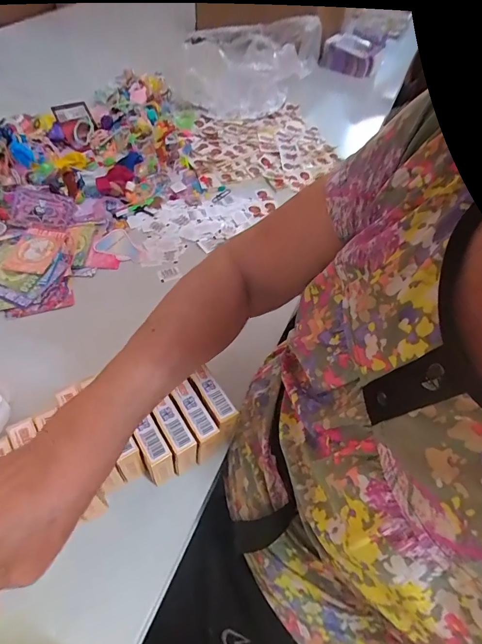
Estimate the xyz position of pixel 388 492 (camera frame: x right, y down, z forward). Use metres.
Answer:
(0.084, 0.097, 0.209)

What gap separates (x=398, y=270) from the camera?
213mm

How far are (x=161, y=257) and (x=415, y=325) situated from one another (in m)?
0.418

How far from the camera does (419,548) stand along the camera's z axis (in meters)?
0.191

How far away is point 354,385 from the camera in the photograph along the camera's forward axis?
254 millimetres

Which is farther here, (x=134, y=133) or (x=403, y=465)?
(x=134, y=133)

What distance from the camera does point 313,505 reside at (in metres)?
0.266

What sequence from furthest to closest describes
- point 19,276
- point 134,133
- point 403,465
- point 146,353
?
1. point 134,133
2. point 19,276
3. point 146,353
4. point 403,465

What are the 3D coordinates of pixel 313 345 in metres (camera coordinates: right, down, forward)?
(0.057, 0.018, 0.288)

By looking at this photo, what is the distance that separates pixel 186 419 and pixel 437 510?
0.712ft

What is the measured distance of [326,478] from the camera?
0.811ft

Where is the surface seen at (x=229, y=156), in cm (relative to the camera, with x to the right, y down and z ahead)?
(-2.3, -32.1, 71.0)

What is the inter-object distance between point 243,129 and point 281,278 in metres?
0.581

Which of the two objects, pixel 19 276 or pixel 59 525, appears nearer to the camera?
pixel 59 525

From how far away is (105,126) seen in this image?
2.547ft

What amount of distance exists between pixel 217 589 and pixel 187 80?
2.780 feet

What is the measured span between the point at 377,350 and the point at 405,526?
0.098 meters

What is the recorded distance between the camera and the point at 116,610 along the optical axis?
0.329 meters

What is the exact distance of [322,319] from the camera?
0.922 ft

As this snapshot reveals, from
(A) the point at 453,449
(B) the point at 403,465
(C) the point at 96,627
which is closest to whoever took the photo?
(A) the point at 453,449

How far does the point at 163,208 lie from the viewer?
0.612 m

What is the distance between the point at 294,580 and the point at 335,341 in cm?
20.7

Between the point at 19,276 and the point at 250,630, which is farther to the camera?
the point at 19,276
